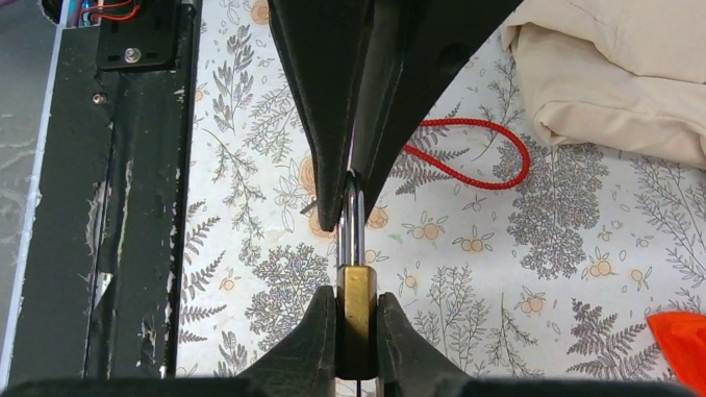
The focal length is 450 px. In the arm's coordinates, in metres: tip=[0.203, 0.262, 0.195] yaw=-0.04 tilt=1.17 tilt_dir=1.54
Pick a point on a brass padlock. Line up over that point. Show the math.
Brass padlock: pixel (356, 303)
Going straight down, the gripper lands at: (360, 301)
Offset right in the picture ≈ 0.000 m
Offset up in the picture ≈ -0.005 m
Picture right, in the arm's axes = (cos(yaw), sin(yaw)) = (cos(-0.04), sin(-0.04)) = (0.999, -0.040)
Picture up, in the arm's axes = (-sin(yaw), cos(yaw)) = (0.040, 0.999)
Move = offset right × picture right + offset up × picture up = 0.000 × (0.999, -0.040) + (-0.005) × (0.040, 0.999) = (0.000, -0.005) m
Goal = tip + move = (0.203, 0.262) + (0.000, -0.005) = (0.203, 0.257) m
Length of the move = √(0.000² + (-0.005)²) = 0.005 m
Lined up before moving (within 0.02 m)? 0.005 < 0.02, so yes
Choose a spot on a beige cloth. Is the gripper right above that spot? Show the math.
Beige cloth: pixel (666, 85)
Going straight down, the gripper lands at: (360, 301)
Offset right in the picture ≈ 0.215 m
Offset up in the picture ≈ 0.177 m
Picture right, in the arm's axes = (cos(yaw), sin(yaw)) = (cos(-0.04), sin(-0.04)) = (0.999, -0.040)
Picture up, in the arm's axes = (-sin(yaw), cos(yaw)) = (0.040, 0.999)
Move = offset right × picture right + offset up × picture up = 0.215 × (0.999, -0.040) + 0.177 × (0.040, 0.999) = (0.222, 0.168) m
Goal = tip + move = (0.203, 0.262) + (0.222, 0.168) = (0.425, 0.430) m
Length of the move = √(0.222² + 0.168²) = 0.278 m
Lined up (within 0.02 m)? 0.278 ≥ 0.02, so no
